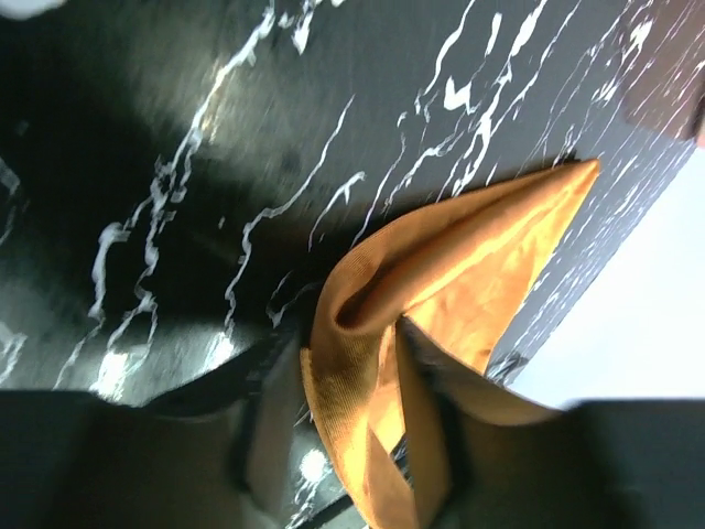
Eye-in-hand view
Operator: How far is pixel 320,503 from me, looking through this camera? (Unit: cm) Just the number.
Robot: 33.6
Operator: Depth estimate for pixel 130,237, please. (Unit: cm) Just the number.
Robot: 8.8
Operator: Estimate the camera's range to pixel 284,399. (Unit: cm) Just the number.
Robot: 10.9
Operator: how about pixel 635,322, is it farther than 200 centimetres from the camera
Return a boolean.
Robot: false
Operator: How far does the camera sit from pixel 91,67? (Unit: cm) Just the number.
Robot: 6.6
Operator: Tell me the distance from the viewpoint to pixel 130,18. (Unit: cm) Just the number.
Robot: 6.5
Operator: how far between pixel 130,237 and pixel 284,399
(Unit: cm) Just the number.
Robot: 5.3
